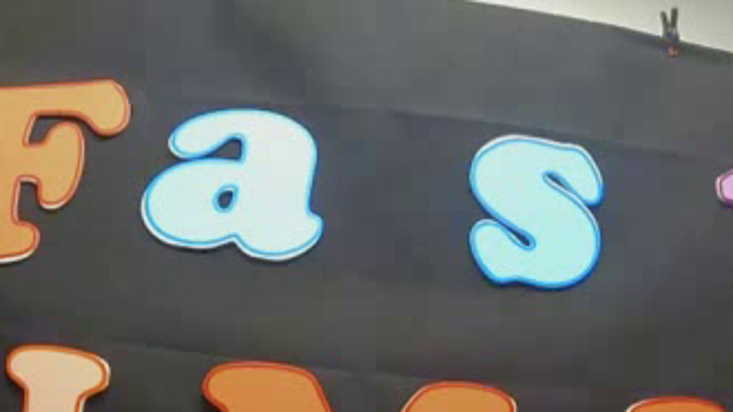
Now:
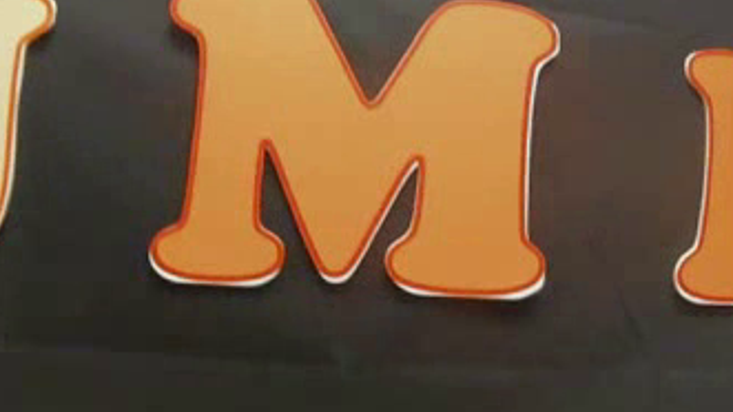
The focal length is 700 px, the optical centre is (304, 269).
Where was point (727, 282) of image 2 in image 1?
out of view
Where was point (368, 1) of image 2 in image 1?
[362, 383]
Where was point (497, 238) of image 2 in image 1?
out of view
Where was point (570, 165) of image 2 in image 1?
out of view
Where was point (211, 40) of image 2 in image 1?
out of view
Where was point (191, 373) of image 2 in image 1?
out of view
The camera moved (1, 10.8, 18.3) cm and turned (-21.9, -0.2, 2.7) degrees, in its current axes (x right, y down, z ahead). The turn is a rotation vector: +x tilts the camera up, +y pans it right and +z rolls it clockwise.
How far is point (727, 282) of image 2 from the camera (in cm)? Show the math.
Match in image 1: out of view, so can't triangulate
Depth: about 57.7 cm
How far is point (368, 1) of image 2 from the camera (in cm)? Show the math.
Match in image 1: (362, 383)
Lens distortion: too large to triangulate
Depth: about 57.7 cm
